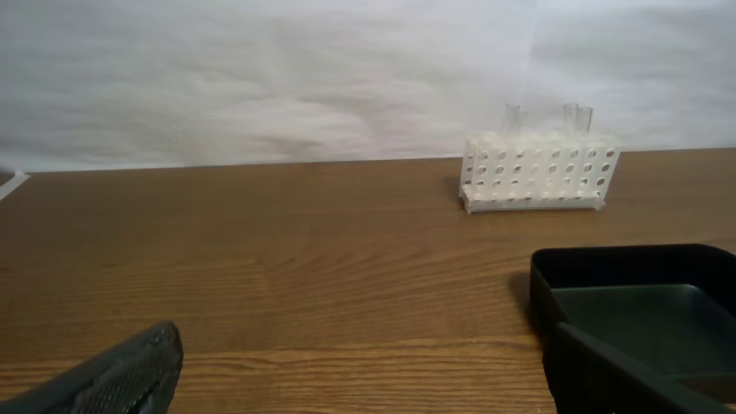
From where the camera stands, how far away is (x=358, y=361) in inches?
11.48

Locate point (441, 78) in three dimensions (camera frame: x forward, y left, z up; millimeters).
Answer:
(577, -126, 200)

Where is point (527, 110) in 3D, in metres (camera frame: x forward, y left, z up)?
(0.606, -0.274, 0.158)

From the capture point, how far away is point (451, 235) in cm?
44.0

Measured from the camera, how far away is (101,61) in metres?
0.543

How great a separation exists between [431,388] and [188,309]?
0.228 metres

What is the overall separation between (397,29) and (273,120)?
0.772ft

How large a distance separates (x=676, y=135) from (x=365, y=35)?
56.3 centimetres

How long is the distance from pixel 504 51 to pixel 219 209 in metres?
0.478

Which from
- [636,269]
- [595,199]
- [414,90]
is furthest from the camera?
[414,90]

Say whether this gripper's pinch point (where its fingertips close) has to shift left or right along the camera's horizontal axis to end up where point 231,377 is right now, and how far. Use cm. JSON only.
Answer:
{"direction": "left", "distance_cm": 9.8}

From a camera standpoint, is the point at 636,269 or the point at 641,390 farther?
the point at 636,269

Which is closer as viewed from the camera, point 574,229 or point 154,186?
point 574,229

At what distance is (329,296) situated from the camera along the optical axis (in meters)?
0.357

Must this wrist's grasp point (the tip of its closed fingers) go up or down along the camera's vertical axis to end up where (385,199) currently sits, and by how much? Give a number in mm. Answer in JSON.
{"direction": "up", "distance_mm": 47}

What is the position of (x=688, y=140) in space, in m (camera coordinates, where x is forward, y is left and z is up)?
(0.643, -0.573, 0.117)

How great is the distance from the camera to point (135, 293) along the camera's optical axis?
0.364 m

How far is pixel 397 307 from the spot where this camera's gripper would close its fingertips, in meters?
0.255

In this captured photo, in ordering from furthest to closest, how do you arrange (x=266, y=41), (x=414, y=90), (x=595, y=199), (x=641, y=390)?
(x=414, y=90) → (x=266, y=41) → (x=595, y=199) → (x=641, y=390)

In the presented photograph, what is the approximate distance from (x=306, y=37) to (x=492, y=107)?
311 mm

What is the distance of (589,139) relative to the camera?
45.0 centimetres

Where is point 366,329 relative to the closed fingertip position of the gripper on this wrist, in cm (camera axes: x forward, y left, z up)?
(22.4, -0.5, -6.9)

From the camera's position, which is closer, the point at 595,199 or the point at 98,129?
the point at 595,199

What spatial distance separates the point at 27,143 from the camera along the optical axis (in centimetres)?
60.4

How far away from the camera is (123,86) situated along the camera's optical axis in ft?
1.844

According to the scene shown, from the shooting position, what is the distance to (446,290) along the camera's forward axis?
35.9 cm

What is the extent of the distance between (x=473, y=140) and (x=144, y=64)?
1.591 feet
